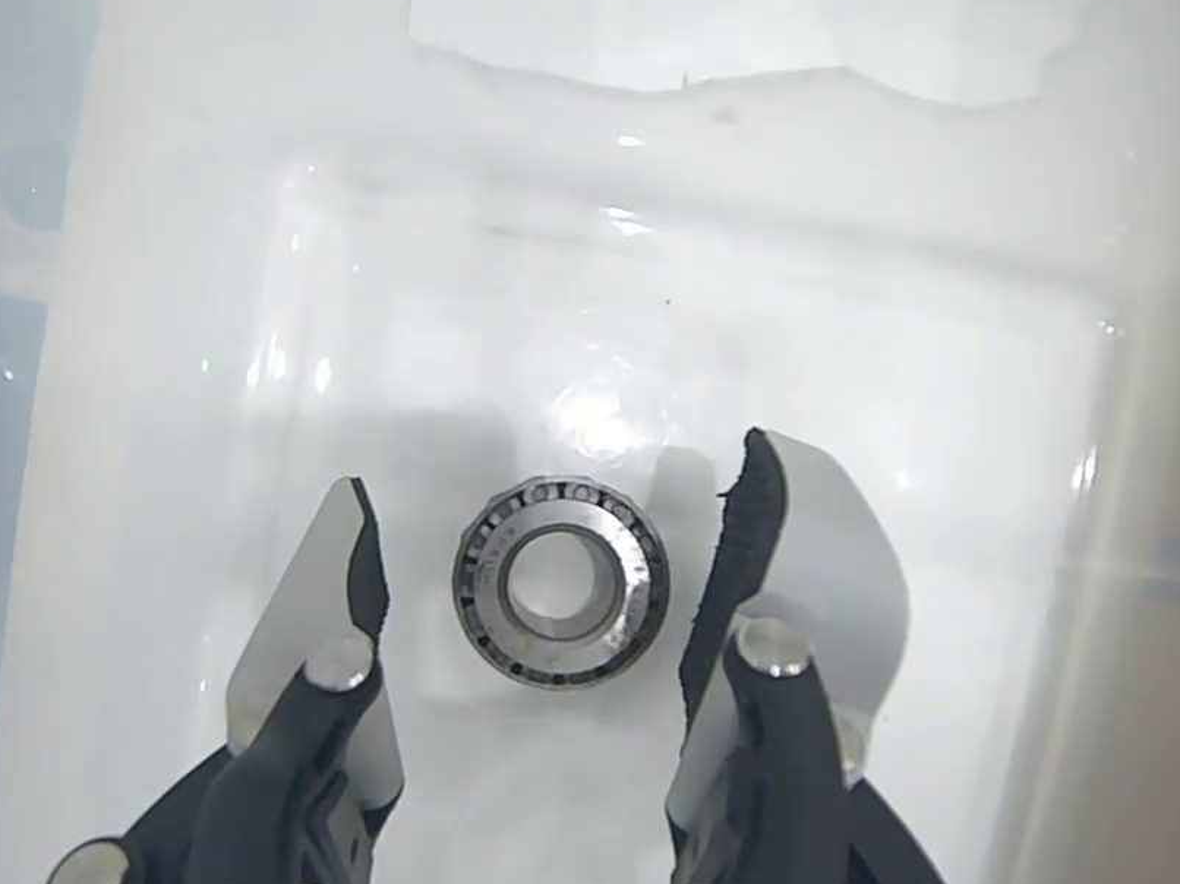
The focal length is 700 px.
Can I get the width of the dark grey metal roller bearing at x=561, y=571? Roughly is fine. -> Around 4 centimeters
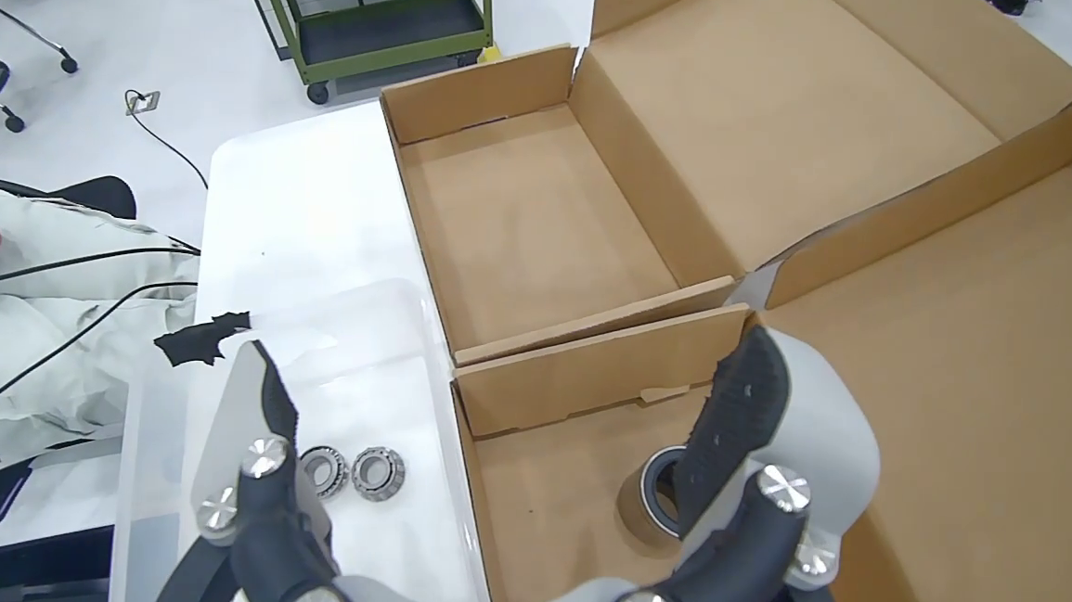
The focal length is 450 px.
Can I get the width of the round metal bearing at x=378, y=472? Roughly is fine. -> Around 4 centimeters
